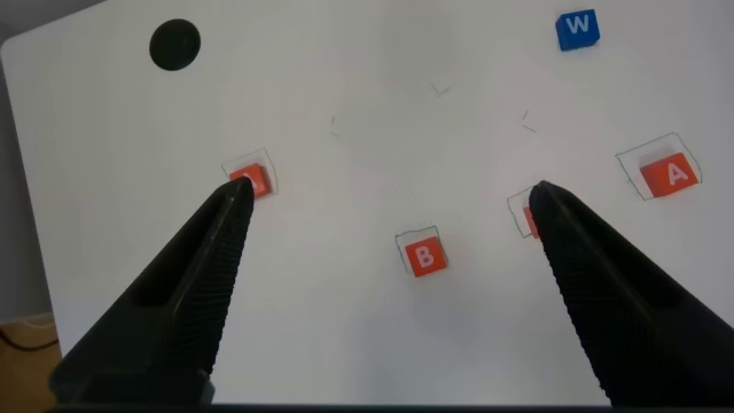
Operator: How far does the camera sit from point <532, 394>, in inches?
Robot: Roughly 12.6 inches.
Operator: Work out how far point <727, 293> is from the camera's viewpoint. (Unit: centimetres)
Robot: The camera is 31.5 centimetres from point <727, 293>.
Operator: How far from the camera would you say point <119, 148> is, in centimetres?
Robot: It's 39.0 centimetres away.
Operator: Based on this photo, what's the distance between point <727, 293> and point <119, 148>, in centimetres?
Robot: approx 59.1 centimetres
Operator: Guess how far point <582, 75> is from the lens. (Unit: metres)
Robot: 0.346 metres or so.
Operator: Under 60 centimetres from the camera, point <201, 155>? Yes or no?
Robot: yes
